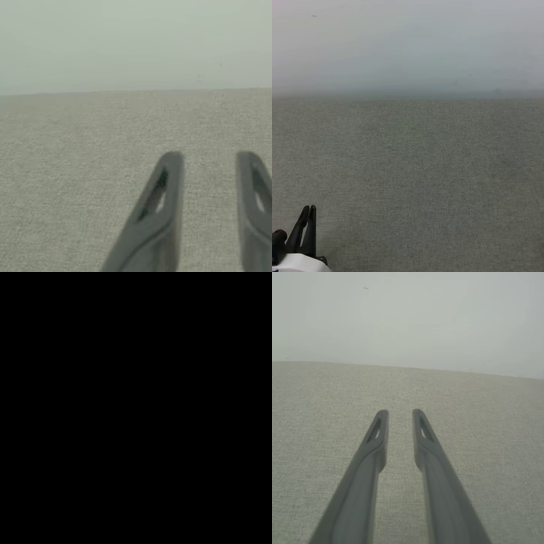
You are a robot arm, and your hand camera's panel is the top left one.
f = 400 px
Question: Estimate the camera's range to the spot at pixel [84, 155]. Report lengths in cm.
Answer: 40.5 centimeters.

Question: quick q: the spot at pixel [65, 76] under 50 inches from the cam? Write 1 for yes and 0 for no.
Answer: 1

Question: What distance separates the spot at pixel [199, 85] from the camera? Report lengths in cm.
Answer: 68.6 centimeters.

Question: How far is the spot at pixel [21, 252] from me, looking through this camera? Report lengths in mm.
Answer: 311 millimeters.

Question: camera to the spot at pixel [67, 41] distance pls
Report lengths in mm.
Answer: 716 millimeters.

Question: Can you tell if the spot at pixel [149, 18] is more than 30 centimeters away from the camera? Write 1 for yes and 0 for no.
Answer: 1

